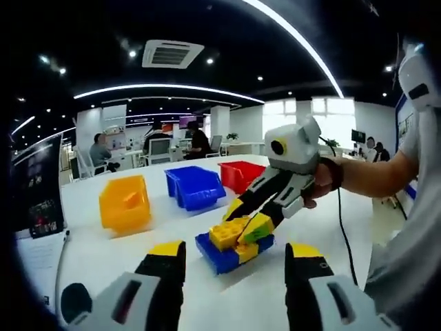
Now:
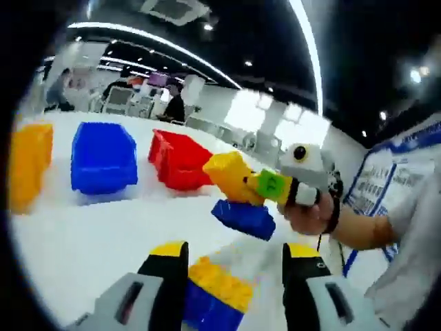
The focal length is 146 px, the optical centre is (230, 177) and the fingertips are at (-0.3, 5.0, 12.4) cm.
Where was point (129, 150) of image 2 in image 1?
[213, 178]
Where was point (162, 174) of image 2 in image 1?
[238, 187]
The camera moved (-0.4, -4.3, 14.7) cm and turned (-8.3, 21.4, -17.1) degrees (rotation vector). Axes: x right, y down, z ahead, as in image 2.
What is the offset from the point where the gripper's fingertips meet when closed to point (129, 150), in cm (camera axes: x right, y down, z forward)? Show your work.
Match in image 1: (213, 178)
Lens distortion: too large to triangulate
Depth ≈ 19.0 cm
Right of the camera ≈ -16.4 cm
Down from the camera ≈ -4.4 cm
From the fingertips = (right, down, depth) - fingertips = (-16.4, -4.4, 19.0) - (-0.3, 5.0, 12.4) = (-16.1, -9.4, 6.6) cm
Would the fingertips close on that exact spot? no
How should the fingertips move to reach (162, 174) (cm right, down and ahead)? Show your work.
Match in image 1: (238, 187)
Lens distortion: too large to triangulate
Depth ≈ 26.7 cm
Right of the camera ≈ -13.5 cm
Down from the camera ≈ -0.6 cm
From the fingertips = (right, down, depth) - fingertips = (-13.5, -0.6, 26.7) - (-0.3, 5.0, 12.4) = (-13.2, -5.6, 14.3) cm
Would the fingertips close on that exact spot? no
